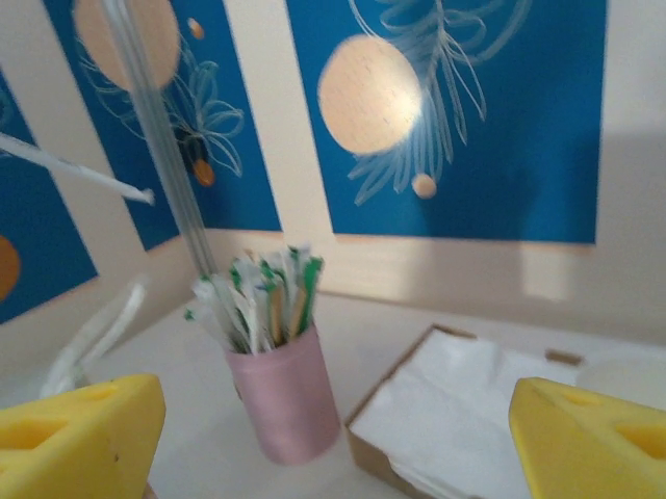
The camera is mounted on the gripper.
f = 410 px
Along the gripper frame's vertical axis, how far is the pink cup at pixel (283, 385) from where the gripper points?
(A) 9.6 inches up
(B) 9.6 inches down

(B)

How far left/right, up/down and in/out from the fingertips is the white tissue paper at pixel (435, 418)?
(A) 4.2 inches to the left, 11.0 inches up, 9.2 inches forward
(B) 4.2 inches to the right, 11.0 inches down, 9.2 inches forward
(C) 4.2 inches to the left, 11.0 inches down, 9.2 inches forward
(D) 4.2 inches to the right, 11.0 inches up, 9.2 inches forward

(B)

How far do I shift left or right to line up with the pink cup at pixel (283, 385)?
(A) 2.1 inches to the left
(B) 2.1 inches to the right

(A)

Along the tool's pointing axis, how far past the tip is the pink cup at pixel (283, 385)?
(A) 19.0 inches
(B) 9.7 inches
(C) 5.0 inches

(B)

